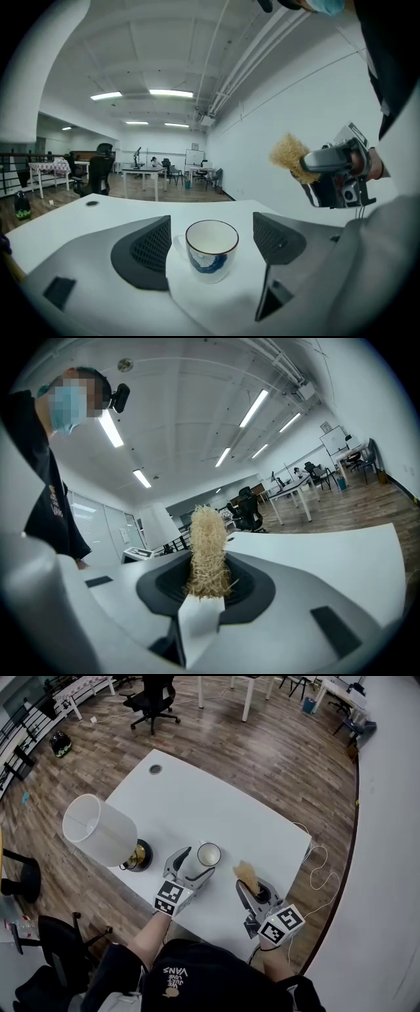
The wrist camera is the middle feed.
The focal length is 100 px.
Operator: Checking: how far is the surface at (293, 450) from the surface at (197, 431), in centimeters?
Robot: Somewhere around 490.8cm.
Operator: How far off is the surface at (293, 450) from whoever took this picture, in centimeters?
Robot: Maybe 384.7cm.
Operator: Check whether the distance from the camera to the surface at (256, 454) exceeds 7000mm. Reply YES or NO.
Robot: NO
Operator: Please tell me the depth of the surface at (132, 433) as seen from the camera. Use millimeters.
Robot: It's roughly 2016mm from the lens.
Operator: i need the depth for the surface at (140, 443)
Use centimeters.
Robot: Approximately 247.3cm.
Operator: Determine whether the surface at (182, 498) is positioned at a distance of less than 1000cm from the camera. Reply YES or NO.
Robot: YES
